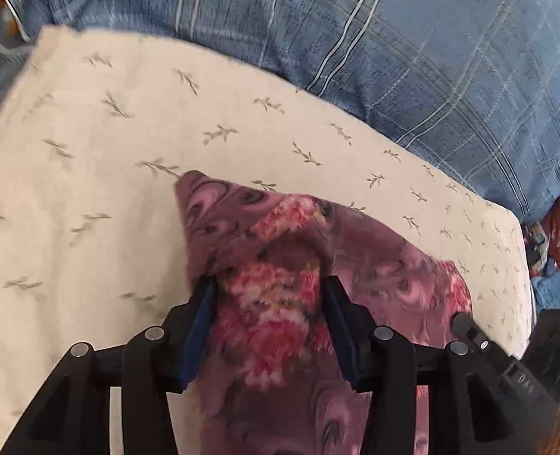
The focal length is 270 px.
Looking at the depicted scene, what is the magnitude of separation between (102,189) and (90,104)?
0.052 meters

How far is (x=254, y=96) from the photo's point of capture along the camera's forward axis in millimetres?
162

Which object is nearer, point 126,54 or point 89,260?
point 89,260

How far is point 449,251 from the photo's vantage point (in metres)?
0.222

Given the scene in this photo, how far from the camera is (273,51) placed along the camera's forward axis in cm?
17.3

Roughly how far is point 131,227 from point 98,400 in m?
0.072

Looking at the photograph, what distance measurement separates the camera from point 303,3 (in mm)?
142

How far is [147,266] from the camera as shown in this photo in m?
0.099

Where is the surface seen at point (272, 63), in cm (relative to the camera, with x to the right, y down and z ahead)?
(-0.5, -12.9, 18.1)

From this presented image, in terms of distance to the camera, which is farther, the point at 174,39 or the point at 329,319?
the point at 174,39

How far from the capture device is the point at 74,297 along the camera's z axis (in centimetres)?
8.0

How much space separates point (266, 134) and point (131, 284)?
0.115m

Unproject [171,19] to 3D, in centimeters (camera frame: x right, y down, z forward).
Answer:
(-7.8, -15.0, 13.7)

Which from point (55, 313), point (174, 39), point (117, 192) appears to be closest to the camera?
point (55, 313)

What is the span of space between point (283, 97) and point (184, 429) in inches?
8.16

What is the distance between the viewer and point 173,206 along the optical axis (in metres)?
0.112

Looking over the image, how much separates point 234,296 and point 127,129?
9.6 centimetres

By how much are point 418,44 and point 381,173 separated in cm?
12.9

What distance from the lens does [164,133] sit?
121mm

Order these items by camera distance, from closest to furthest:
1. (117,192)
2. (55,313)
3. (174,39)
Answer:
1. (55,313)
2. (117,192)
3. (174,39)

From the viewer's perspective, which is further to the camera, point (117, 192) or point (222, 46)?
point (222, 46)

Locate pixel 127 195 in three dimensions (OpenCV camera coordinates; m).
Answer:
(-0.067, -0.013, 0.103)

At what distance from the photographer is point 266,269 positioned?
9.2cm
